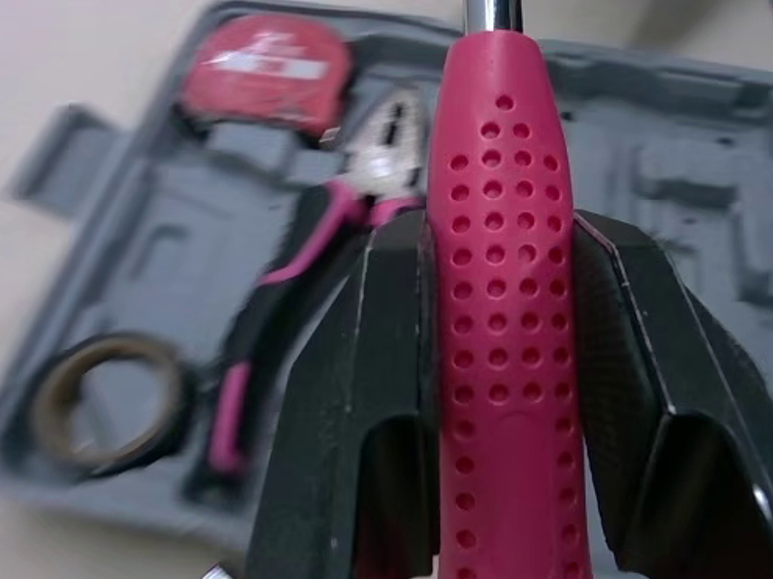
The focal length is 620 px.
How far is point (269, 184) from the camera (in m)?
0.218
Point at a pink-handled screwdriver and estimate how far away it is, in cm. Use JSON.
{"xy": [502, 192], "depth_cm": 8.6}
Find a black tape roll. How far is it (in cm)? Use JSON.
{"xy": [56, 387], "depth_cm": 17.1}
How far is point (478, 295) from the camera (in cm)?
8.3
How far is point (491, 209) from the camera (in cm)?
8.6
